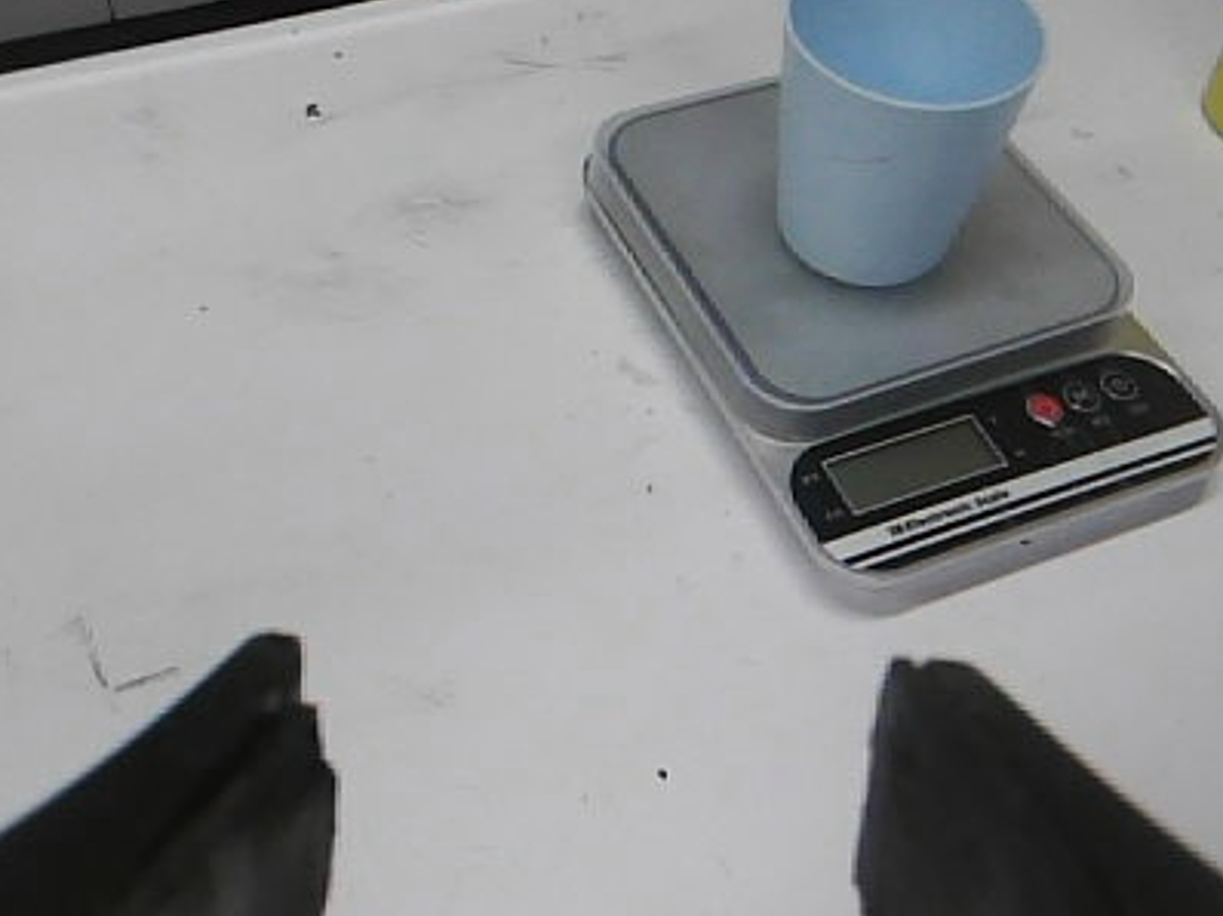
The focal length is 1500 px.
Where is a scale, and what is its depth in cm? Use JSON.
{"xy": [978, 419], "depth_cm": 46.7}
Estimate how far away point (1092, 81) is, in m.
0.62
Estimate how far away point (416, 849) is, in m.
0.39
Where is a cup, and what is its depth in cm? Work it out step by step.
Pixel: (911, 44)
Edges: (782, 109), (1012, 125)
Size in pixels = √((1012 − 782)² + (125 − 109)²) = 231 px
Physical size ≈ 6.5 cm
Depth = focal length × physical size / size in pixels = 1500 × 6.5 / 231 = 42.2 cm
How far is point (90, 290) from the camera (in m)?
0.51
